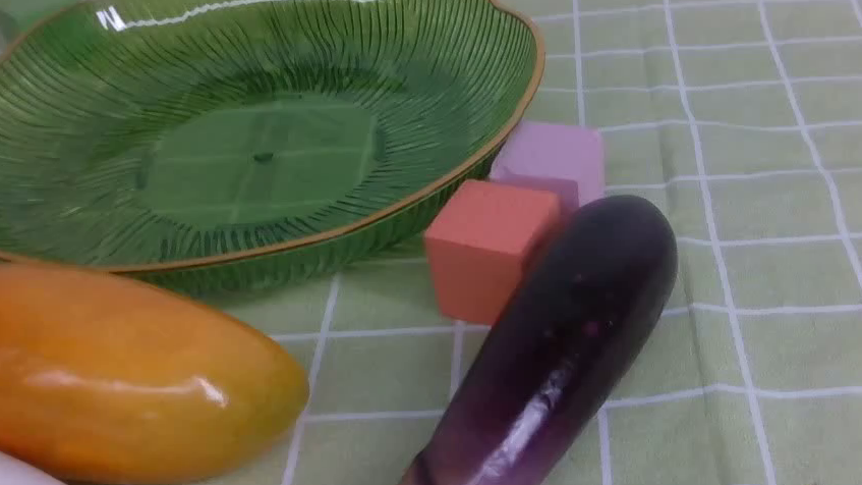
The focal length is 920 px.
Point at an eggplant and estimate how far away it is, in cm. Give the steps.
Pixel: (543, 381)
Endpoints: (456, 391), (564, 455)
Size in pixels = sqrt((564 - 456)**2 + (455 - 391)**2) = 126 px
Real size ~ 3.5 cm
Depth = focal length * real size / size in pixels = 920 * 3.5 / 126 = 25.6 cm
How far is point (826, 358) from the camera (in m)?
0.302
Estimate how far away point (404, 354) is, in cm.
31.7
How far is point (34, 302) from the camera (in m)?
0.257
